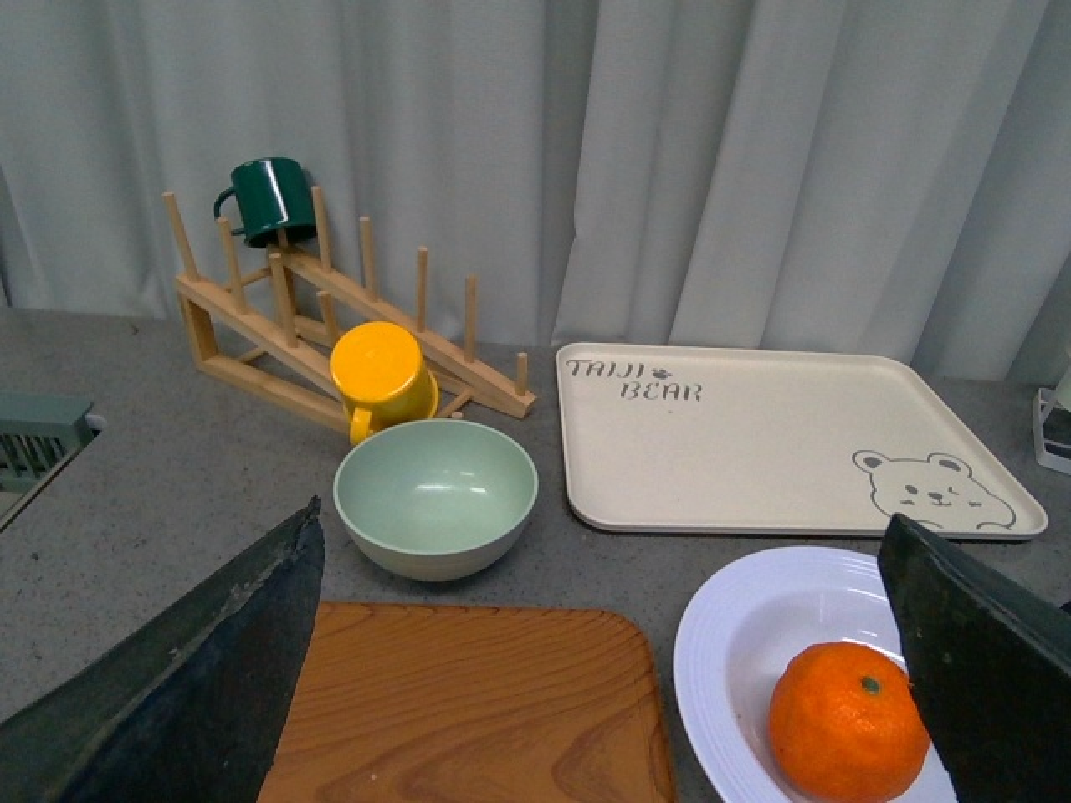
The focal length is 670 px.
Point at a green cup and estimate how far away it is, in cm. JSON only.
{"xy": [270, 199], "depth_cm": 62.6}
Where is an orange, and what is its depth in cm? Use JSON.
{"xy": [845, 725], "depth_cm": 31.0}
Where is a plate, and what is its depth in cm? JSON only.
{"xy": [737, 643], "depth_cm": 39.4}
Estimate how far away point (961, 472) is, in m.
0.59
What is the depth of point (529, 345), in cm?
73.2
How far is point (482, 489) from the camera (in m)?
0.50
